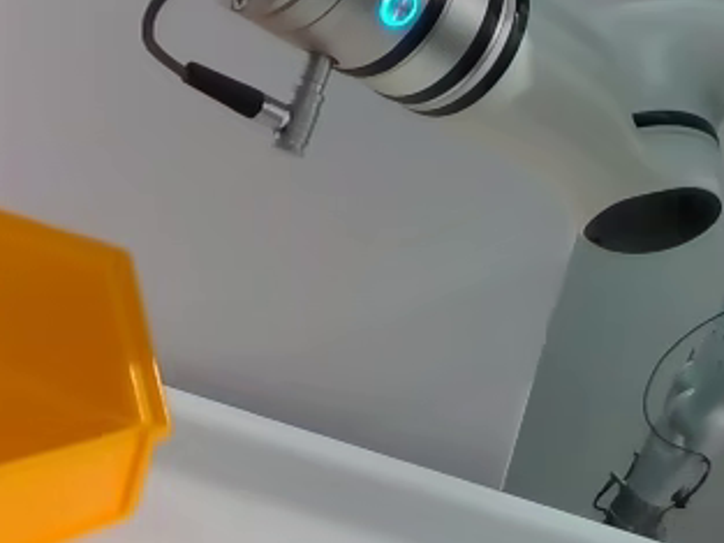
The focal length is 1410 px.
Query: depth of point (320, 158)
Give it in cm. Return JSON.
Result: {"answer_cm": 85.1}
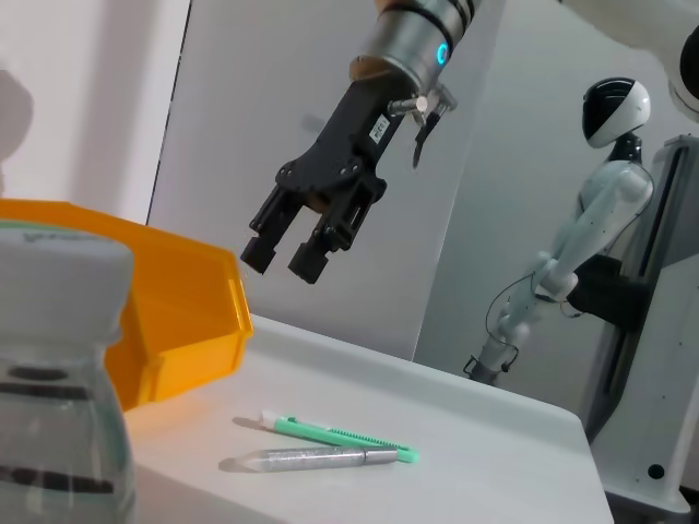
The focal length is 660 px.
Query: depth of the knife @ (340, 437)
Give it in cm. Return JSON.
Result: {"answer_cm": 51.4}
